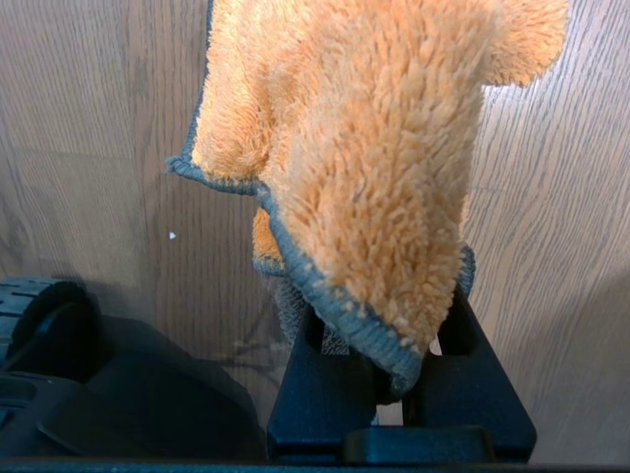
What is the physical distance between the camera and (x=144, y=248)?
1.584 feet

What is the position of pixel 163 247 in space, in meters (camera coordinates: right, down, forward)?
(-0.170, 0.012, 0.481)

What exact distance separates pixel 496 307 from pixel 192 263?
1.164ft

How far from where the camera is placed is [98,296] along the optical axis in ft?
1.690

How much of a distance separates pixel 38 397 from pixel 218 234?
0.214 meters

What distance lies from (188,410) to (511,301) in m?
0.380

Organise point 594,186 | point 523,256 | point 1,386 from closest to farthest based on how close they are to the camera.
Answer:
point 1,386
point 594,186
point 523,256

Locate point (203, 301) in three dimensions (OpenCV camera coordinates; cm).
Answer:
(-13.1, 7.6, 50.5)

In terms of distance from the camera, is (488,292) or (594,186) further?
(488,292)

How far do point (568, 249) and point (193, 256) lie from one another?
416mm

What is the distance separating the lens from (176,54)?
0.396 m

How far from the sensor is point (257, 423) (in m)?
0.576

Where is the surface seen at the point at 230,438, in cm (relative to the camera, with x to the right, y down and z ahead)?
(-9.4, 22.4, 47.2)

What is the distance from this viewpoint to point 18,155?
45.1 cm

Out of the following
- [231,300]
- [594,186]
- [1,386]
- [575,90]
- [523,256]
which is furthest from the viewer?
[231,300]

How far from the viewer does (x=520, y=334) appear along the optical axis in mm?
493

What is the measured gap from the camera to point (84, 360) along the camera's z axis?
1.625 feet

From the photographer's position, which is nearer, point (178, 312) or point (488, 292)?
point (488, 292)

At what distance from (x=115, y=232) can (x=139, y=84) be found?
165mm

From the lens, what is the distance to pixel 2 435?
0.299m

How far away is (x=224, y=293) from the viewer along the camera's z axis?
498mm

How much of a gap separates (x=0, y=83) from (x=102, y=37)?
117mm

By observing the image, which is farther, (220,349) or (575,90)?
(220,349)
